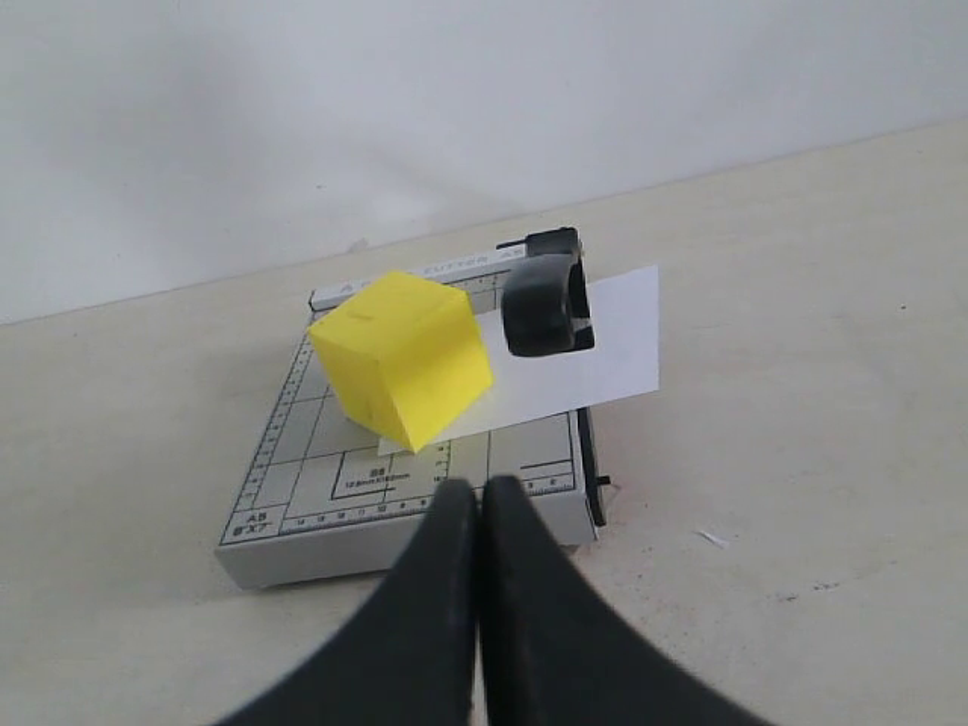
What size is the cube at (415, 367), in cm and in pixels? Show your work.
True size ≈ 8.2 cm
Endpoints: (363, 291), (451, 419)
Size in pixels = √((451 - 363)² + (419 - 291)²) = 155 px
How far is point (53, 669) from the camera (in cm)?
37.6
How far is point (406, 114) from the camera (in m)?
0.597
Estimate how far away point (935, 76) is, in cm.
56.0
